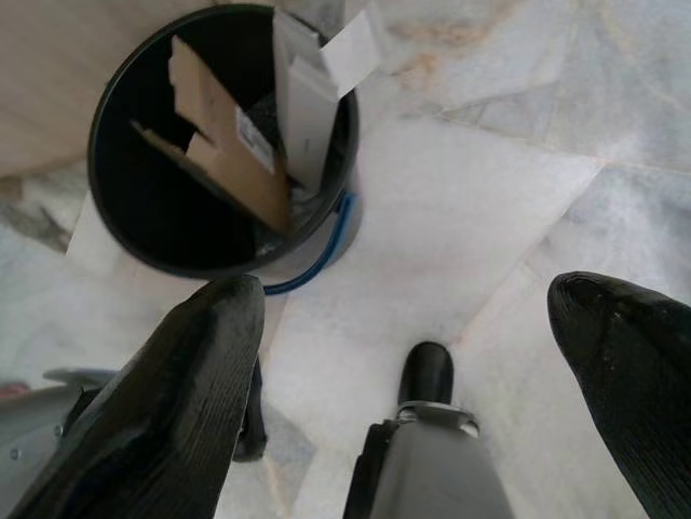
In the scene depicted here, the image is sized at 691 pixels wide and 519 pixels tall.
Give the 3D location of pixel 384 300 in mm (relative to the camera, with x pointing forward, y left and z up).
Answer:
(637, -58, -60)

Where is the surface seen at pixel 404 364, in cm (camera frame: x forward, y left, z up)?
(61.6, -8.4, -15.0)

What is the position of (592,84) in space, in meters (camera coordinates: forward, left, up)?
(0.620, -0.356, 0.251)

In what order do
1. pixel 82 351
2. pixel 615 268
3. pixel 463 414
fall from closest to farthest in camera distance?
pixel 463 414
pixel 615 268
pixel 82 351

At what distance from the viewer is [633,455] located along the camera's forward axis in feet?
0.244

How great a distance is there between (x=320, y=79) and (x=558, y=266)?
423 mm

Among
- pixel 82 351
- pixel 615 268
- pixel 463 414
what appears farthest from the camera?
pixel 82 351

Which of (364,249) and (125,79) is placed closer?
(125,79)

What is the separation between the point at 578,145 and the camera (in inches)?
24.24

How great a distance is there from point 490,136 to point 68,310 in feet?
2.483

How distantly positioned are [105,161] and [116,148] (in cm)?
2.0

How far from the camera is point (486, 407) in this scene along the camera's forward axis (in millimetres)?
594

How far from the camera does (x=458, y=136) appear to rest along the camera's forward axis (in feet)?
2.121

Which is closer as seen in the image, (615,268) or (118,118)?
(118,118)

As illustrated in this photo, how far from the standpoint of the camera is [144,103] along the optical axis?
0.484 m

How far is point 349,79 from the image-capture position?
38.8 cm

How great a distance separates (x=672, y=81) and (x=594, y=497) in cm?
57.0

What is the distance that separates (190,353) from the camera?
0.213ft

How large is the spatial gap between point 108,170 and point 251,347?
1.501 ft

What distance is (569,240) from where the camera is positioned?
60.3 centimetres

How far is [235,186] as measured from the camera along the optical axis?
494mm

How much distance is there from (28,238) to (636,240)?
39.30 inches

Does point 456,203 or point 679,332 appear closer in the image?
point 679,332
